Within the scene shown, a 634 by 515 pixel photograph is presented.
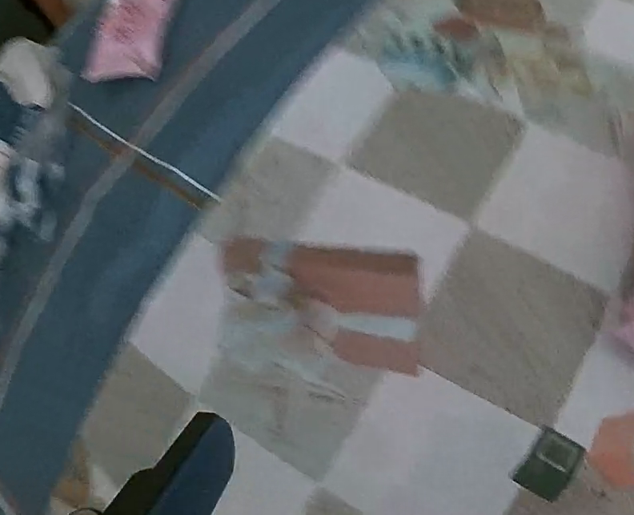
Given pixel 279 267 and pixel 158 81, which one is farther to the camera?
pixel 158 81

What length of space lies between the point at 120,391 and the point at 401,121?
0.603 ft

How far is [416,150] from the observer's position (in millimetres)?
216

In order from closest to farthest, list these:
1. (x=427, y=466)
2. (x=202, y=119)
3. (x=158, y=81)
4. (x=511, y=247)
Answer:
(x=427, y=466) → (x=511, y=247) → (x=202, y=119) → (x=158, y=81)

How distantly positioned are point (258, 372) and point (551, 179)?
15.0 centimetres

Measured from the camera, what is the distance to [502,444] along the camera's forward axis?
162 millimetres

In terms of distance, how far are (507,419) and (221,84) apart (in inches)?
8.98

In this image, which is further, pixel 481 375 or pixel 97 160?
pixel 97 160

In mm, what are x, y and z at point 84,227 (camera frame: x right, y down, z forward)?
(-135, -18, 260)

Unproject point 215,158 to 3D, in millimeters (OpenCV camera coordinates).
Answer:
(-54, -50, 248)

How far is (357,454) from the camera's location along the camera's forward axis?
176mm

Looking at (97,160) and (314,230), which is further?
(97,160)

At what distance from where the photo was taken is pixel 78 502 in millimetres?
203

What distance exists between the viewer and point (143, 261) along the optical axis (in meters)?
0.24

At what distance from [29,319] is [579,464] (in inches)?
11.28

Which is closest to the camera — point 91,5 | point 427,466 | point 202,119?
point 427,466

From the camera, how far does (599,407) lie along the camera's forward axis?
15.5 centimetres

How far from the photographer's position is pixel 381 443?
0.17 m

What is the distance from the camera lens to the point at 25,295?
0.26 m

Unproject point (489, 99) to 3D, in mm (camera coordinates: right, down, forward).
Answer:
(79, -77, 216)

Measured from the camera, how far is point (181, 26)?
0.31m

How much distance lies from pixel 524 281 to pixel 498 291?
0.038 ft

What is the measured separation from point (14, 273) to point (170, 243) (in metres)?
0.13
